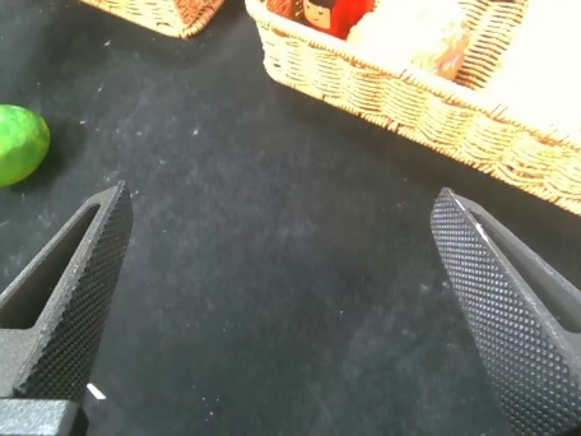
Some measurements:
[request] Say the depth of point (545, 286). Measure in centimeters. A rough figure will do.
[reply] 9
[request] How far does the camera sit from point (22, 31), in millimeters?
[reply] 429
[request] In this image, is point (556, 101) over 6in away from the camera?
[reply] Yes
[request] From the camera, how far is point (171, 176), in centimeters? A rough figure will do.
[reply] 33
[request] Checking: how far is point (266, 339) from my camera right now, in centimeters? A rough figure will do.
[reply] 27
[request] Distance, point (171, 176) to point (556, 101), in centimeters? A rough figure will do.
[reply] 27
